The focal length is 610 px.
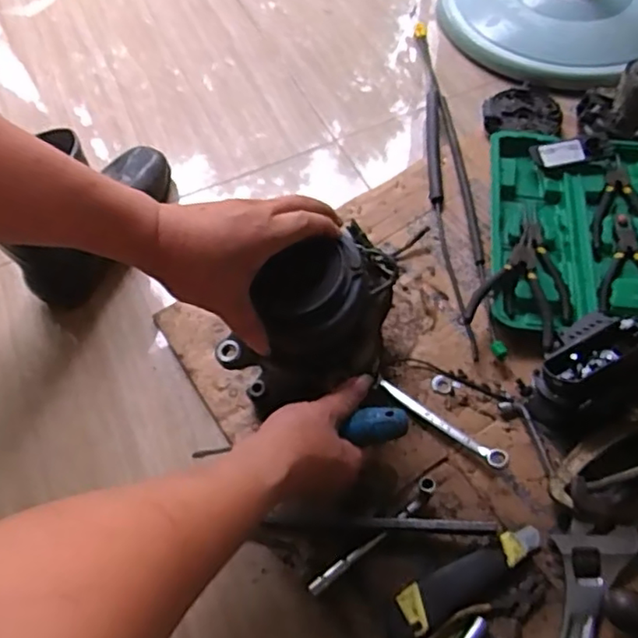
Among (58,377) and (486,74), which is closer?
(58,377)

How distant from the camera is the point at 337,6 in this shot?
3.440 feet

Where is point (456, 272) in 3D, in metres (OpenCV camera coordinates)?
(0.164, -0.056, 0.731)

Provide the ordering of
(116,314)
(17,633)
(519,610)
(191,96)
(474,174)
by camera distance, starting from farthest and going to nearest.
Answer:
(191,96), (474,174), (116,314), (519,610), (17,633)

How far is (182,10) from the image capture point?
3.397 ft

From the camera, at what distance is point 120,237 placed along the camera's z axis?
40.2 cm

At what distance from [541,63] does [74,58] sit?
2.410ft

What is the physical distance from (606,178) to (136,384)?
0.629 m

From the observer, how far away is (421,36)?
3.229ft

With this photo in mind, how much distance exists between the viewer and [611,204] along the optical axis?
2.497 feet

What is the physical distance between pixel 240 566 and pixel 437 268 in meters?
0.395

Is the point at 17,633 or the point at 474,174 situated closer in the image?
the point at 17,633

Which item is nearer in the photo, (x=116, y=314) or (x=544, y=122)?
(x=116, y=314)

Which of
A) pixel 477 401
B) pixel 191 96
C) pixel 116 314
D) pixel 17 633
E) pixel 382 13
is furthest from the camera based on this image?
pixel 382 13

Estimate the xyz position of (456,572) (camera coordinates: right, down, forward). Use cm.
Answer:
(12.3, 22.7, 55.0)

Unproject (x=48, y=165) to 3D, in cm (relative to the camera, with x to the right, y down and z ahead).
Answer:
(-16.1, -9.2, 36.9)

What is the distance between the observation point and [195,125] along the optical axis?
0.899m

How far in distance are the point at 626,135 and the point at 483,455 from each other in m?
0.512

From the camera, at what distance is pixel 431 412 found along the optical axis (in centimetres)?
63.0

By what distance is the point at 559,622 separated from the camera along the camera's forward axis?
1.741 ft

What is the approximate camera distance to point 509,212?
2.507ft

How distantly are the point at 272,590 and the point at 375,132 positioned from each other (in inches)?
23.75

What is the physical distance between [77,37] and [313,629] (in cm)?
95.5
